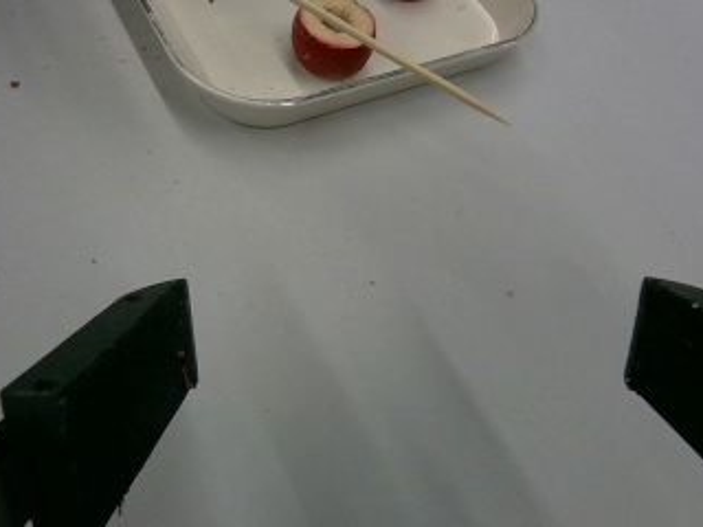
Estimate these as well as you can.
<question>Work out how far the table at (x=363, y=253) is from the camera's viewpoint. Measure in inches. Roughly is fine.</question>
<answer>Looks like 6 inches.</answer>
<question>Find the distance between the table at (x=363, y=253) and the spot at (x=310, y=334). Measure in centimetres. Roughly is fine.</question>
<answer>Straight line: 3 centimetres.</answer>
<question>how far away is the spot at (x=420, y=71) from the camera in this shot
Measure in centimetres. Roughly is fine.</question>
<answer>About 16 centimetres from the camera.</answer>
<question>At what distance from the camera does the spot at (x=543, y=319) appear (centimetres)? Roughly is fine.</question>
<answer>About 15 centimetres.</answer>
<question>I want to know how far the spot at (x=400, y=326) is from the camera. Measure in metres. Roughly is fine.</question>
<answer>I'd say 0.14 metres.</answer>
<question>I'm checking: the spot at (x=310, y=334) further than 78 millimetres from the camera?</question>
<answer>yes</answer>
